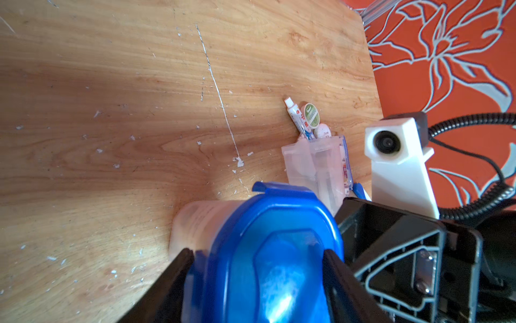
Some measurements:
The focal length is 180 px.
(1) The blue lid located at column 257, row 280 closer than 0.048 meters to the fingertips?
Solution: Yes.
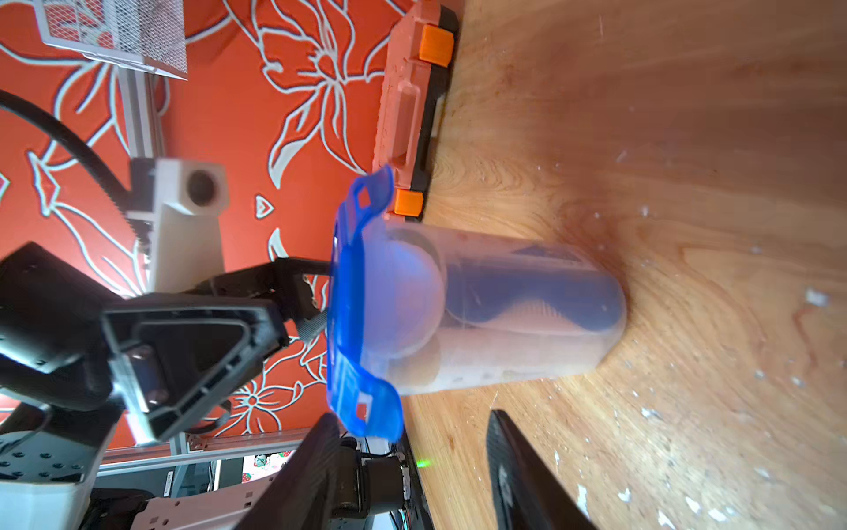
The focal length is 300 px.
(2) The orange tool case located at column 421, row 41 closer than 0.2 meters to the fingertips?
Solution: No.
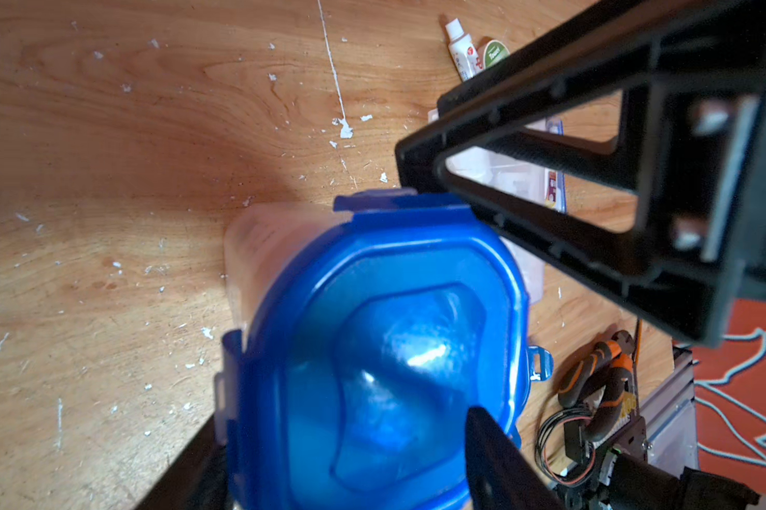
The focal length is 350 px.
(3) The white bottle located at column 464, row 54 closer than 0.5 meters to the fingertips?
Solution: Yes.
